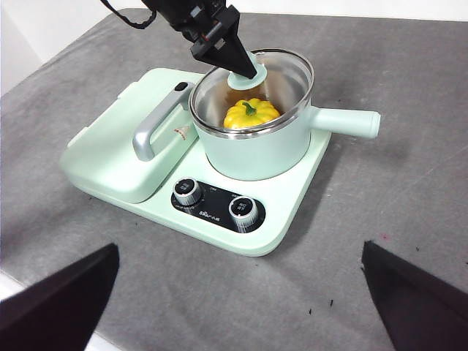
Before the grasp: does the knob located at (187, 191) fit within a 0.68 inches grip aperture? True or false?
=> false
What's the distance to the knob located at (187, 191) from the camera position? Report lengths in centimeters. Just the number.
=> 42.4
